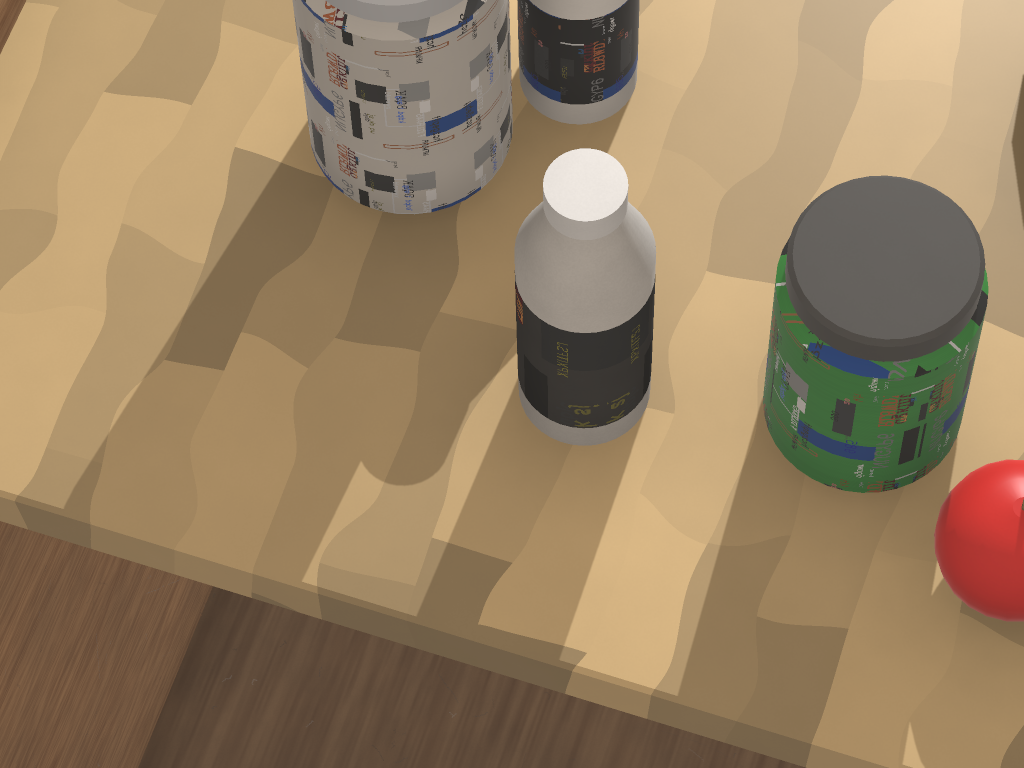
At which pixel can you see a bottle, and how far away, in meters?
(584, 303), 1.220 meters

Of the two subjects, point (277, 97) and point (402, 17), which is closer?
point (402, 17)

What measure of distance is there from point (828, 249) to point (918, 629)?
0.517ft

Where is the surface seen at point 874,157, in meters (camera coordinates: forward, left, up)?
(1.375, -0.147, 0.092)

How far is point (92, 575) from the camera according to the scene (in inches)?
69.57

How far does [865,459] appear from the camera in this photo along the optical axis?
50.13 inches

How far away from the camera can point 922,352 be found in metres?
1.210

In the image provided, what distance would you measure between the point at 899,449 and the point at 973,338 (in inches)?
2.50

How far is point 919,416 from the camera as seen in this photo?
4.097ft

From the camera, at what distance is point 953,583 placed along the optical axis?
1.255 meters

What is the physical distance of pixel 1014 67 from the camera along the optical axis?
1.395m

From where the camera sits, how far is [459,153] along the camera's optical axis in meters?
1.330

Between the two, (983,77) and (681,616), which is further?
(983,77)

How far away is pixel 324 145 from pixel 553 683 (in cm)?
23.3

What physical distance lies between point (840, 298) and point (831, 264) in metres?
0.014

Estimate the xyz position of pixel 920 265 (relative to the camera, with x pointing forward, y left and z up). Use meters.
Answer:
(1.215, -0.146, 0.042)

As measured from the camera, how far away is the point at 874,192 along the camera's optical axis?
4.033 ft

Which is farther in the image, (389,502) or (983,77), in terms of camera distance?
(983,77)
